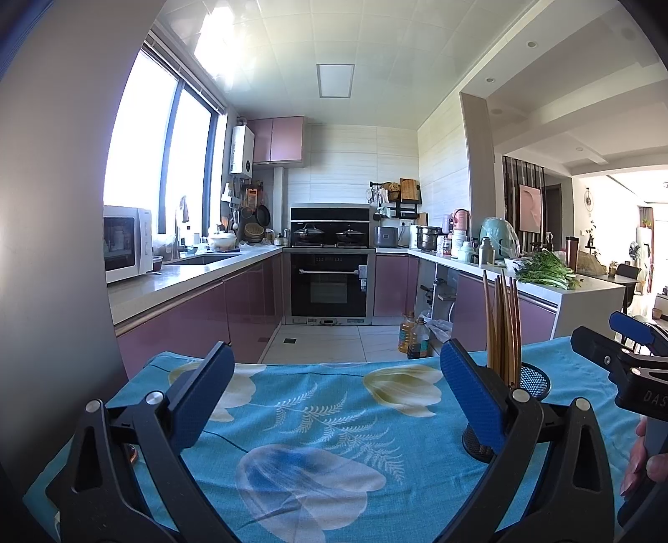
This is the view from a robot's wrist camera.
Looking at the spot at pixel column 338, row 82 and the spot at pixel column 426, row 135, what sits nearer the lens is the spot at pixel column 338, row 82.
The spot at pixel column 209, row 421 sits twenty-five centimetres from the camera.
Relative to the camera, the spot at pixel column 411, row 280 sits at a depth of two hundred thirty-nine centimetres.
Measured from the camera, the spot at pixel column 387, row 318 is two hundred fifty centimetres away.
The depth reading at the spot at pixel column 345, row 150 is two hundred seventy-six centimetres.
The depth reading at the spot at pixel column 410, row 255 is two hundred thirty-four centimetres.
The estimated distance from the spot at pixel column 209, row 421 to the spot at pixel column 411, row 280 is two hundred thirty-one centimetres.
